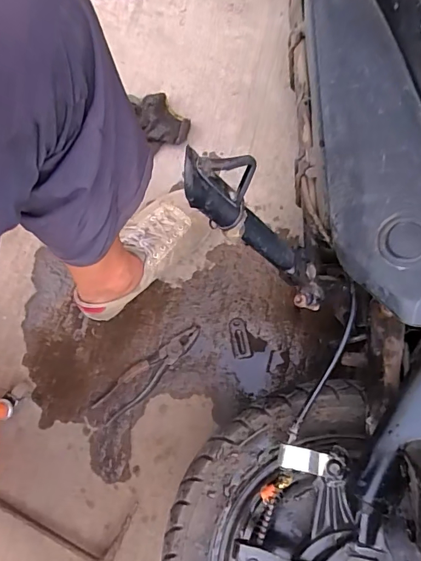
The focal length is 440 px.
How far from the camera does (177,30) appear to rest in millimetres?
835

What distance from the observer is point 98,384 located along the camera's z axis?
0.675 m

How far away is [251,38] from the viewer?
0.830 m

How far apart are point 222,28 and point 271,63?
0.405 feet

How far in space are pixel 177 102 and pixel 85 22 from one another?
55.0cm

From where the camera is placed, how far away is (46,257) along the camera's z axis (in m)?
0.725

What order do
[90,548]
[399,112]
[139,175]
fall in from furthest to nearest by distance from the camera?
[90,548]
[139,175]
[399,112]

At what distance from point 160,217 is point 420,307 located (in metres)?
0.427

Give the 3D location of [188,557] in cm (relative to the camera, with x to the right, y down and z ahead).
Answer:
(-2.2, 27.9, 44.0)

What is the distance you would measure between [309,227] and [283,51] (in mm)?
448

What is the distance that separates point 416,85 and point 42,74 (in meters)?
0.359

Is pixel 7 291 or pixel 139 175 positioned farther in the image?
pixel 7 291

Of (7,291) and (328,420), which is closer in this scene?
(328,420)

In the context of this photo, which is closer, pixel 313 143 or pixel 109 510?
pixel 313 143

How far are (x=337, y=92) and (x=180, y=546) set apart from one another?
1.627ft

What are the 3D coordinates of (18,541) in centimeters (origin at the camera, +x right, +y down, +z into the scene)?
(-27.3, 37.1, 62.3)

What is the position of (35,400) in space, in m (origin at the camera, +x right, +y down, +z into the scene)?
(-0.270, 0.185, 0.675)

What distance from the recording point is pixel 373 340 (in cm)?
44.6

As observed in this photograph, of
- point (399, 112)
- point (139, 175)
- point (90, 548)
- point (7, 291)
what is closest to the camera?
point (399, 112)

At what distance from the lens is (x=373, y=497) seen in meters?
0.343

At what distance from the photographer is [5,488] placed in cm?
64.1

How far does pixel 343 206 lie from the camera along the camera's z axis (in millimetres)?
438

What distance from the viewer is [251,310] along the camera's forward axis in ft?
2.288
